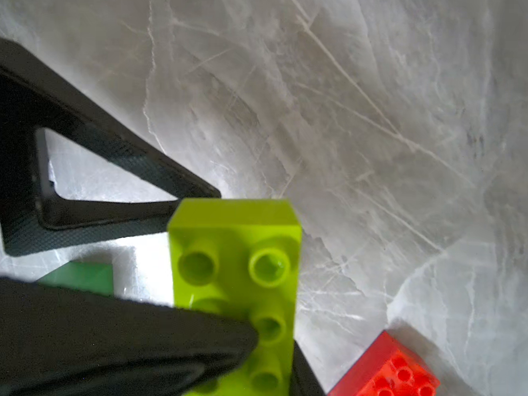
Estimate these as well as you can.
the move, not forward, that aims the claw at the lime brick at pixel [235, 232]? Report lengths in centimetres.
0.0 to the left and 5.2 up
